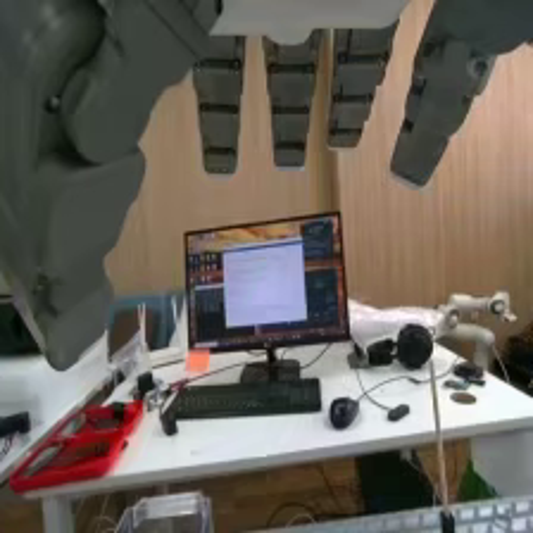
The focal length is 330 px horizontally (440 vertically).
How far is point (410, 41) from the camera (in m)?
2.614
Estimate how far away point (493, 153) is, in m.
2.690
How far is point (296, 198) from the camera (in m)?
2.736
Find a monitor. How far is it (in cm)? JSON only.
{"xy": [262, 286], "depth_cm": 108.0}
